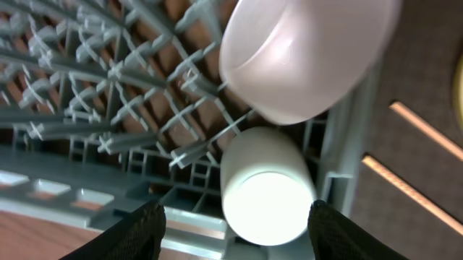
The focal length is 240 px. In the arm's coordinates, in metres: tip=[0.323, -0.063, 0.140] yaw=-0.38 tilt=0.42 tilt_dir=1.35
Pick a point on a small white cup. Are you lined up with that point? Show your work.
Small white cup: at (265, 195)
Going straight down, the gripper lands at: (237, 179)
Error right in the image: about 0.018 m
Error up in the image: about -0.009 m
Image right, in the arm's axes = (cos(yaw), sin(yaw)) = (cos(-0.38), sin(-0.38)) = (0.929, -0.371)
Image up, in the arm's axes = (-sin(yaw), cos(yaw)) = (0.371, 0.929)
Move = error right * image right + error up * image up = 0.018 * (0.929, -0.371) + (-0.009) * (0.371, 0.929) = (0.013, -0.015) m
Target = tip + move = (0.323, -0.063) + (0.013, -0.015) = (0.336, -0.078) m
Distance to move = sqrt(0.013^2 + (-0.015)^2) = 0.01985 m
Lined up (within 0.02 m)? 0.01985 < 0.02, so yes
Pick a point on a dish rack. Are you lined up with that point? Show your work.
Dish rack: at (87, 144)
Going straight down, the gripper lands at: (237, 179)
Error right in the image: about -0.168 m
Error up in the image: about 0.010 m
Image right, in the arm's axes = (cos(yaw), sin(yaw)) = (cos(-0.38), sin(-0.38)) = (0.929, -0.371)
Image up, in the arm's axes = (-sin(yaw), cos(yaw)) = (0.371, 0.929)
Move = error right * image right + error up * image up = -0.168 * (0.929, -0.371) + 0.010 * (0.371, 0.929) = (-0.152, 0.072) m
Target = tip + move = (0.323, -0.063) + (-0.152, 0.072) = (0.171, 0.009) m
Distance to move = sqrt((-0.152)^2 + 0.072^2) = 0.168 m
Lined up (within 0.02 m)? 0.168 >= 0.02, so no
